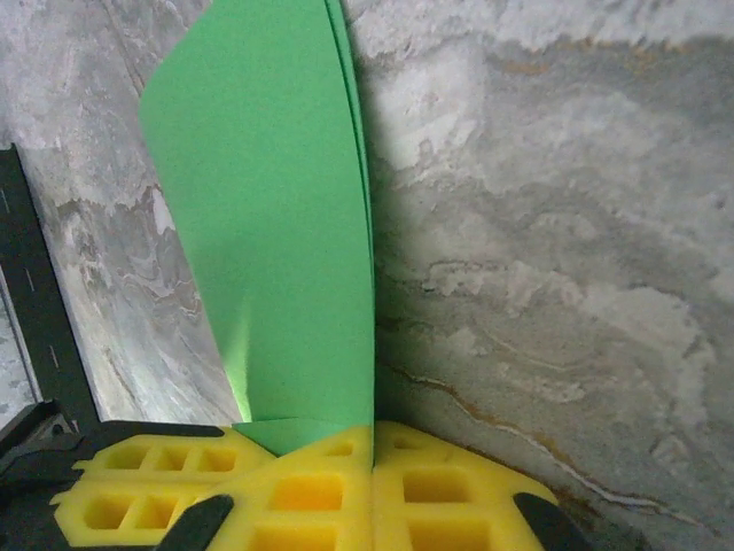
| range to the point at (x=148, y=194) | 7.0 in |
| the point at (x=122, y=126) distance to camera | 7.2 in |
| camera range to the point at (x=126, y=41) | 6.2 in |
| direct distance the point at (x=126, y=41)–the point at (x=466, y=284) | 6.2 in |
